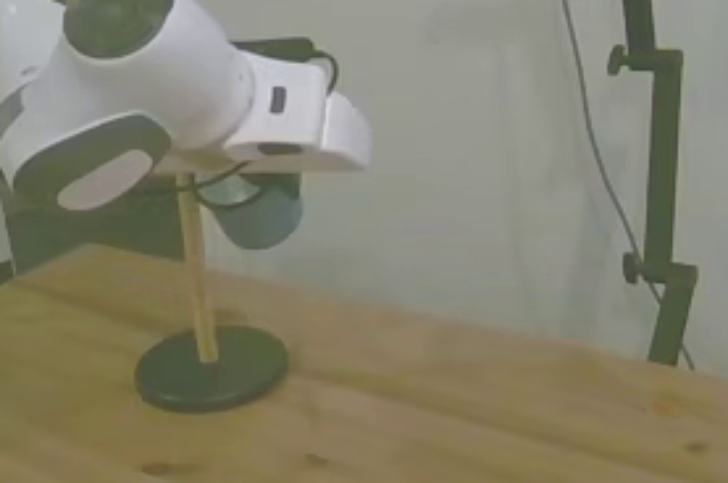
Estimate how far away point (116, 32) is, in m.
0.634
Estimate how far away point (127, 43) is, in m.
0.631
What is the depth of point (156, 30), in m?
0.633
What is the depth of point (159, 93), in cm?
65.8
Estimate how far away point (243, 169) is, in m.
0.840
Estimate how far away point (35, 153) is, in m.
0.666
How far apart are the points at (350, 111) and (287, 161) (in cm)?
6.8
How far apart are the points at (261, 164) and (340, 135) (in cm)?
8.6
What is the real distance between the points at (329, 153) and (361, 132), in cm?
4.1
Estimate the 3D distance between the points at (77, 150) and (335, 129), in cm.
19.9
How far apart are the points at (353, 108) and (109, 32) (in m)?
0.224
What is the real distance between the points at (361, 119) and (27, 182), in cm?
26.1
